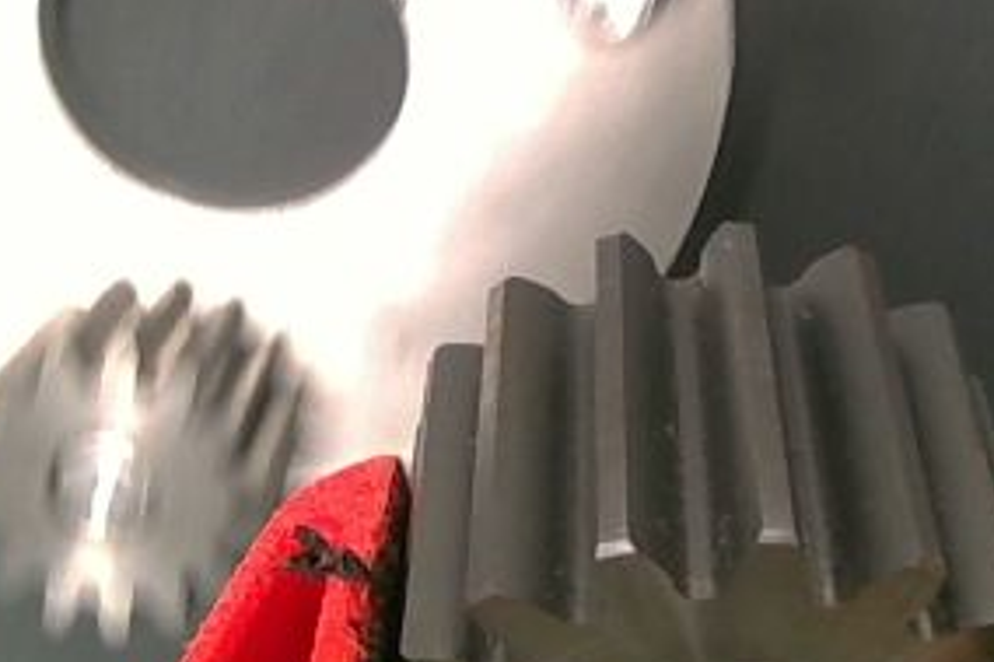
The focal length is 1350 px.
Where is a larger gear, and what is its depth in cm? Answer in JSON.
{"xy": [726, 621], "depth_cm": 7.7}
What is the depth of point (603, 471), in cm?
7.7
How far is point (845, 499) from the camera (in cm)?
7.9
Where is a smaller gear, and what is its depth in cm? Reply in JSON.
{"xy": [120, 464], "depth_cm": 17.4}
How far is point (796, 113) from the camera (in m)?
0.191
